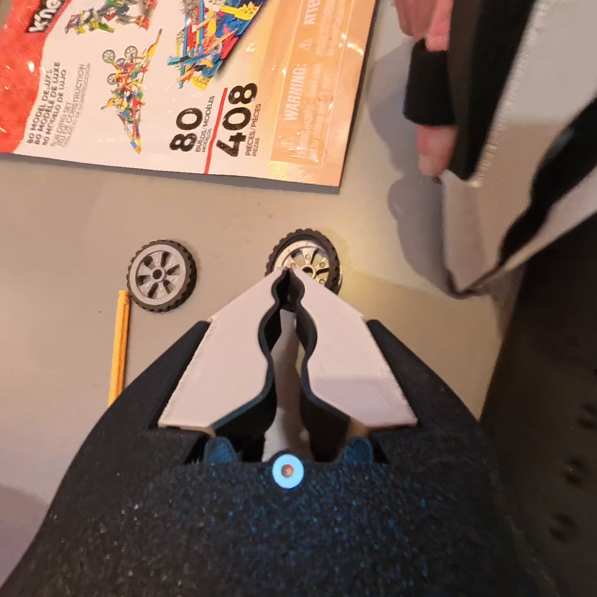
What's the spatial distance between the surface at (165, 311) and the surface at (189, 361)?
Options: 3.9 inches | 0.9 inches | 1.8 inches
3.9 inches
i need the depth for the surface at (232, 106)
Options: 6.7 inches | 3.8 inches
6.7 inches
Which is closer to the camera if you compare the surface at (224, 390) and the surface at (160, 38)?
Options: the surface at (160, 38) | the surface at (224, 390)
the surface at (224, 390)
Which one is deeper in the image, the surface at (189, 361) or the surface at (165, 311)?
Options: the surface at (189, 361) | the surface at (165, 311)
the surface at (165, 311)
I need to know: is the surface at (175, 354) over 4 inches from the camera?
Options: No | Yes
No
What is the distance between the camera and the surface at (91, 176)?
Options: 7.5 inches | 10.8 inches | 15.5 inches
7.5 inches
